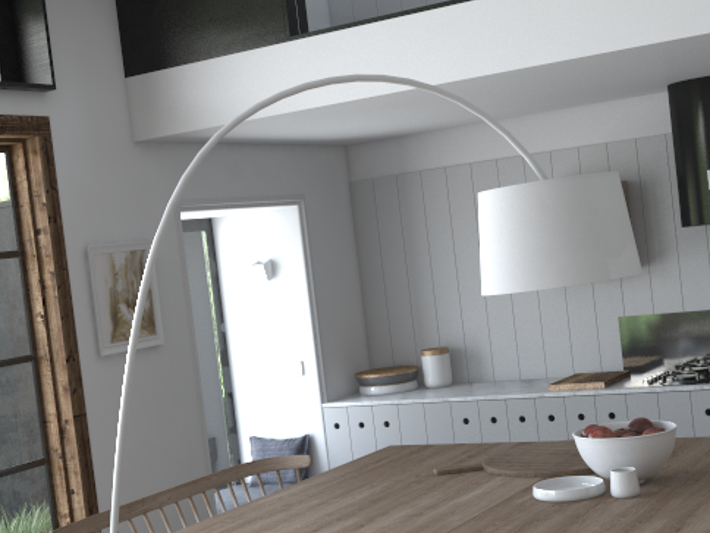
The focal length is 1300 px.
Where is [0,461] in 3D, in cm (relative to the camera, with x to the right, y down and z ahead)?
(-141, 78, 511)

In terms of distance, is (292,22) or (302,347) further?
(302,347)

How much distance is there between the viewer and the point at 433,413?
664cm

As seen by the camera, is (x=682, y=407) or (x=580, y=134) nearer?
(x=682, y=407)

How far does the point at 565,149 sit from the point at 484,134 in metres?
0.47

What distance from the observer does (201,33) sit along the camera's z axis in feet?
18.3

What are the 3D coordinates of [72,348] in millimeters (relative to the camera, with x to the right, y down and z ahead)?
(-1169, 340, 5324)

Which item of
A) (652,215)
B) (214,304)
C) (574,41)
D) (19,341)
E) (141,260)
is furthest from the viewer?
(214,304)

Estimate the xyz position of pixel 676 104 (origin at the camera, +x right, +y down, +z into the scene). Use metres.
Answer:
(1.50, -0.75, 6.13)

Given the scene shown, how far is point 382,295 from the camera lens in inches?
291

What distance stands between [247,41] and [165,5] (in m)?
0.46

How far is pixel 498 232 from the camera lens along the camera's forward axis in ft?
11.7

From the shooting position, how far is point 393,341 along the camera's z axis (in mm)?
7379

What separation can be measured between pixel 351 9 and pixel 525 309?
2.30m

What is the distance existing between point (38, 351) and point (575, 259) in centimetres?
269

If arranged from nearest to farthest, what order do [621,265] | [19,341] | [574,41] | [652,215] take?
[621,265] → [574,41] → [19,341] → [652,215]

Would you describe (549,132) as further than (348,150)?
No

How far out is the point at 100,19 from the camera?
18.7 feet

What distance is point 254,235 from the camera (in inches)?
280

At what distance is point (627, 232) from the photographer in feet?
11.7

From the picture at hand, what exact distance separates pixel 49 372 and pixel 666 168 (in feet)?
10.5

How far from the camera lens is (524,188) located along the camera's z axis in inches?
138

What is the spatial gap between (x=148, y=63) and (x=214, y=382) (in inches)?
82.7
